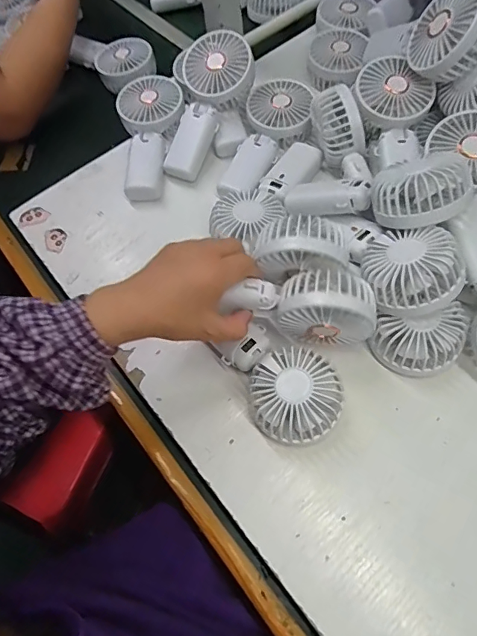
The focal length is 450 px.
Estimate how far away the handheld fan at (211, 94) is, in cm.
57.2
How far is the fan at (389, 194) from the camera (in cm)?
45.2
